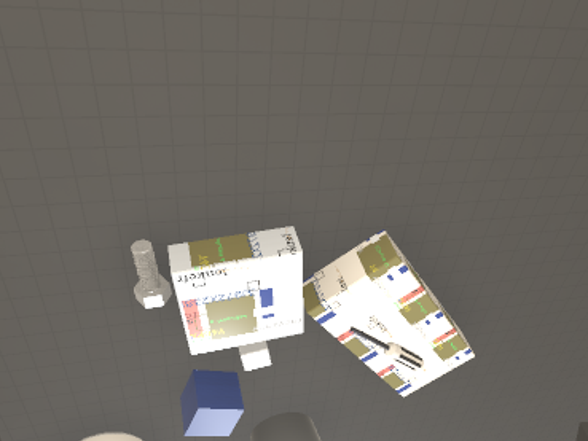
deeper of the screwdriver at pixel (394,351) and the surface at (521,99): the screwdriver at pixel (394,351)
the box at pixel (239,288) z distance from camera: 0.346 m
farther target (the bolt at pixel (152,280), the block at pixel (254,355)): the block
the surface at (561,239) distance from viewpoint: 0.428 m
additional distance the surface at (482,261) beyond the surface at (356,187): 0.072 m
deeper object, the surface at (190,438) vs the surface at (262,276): the surface at (190,438)
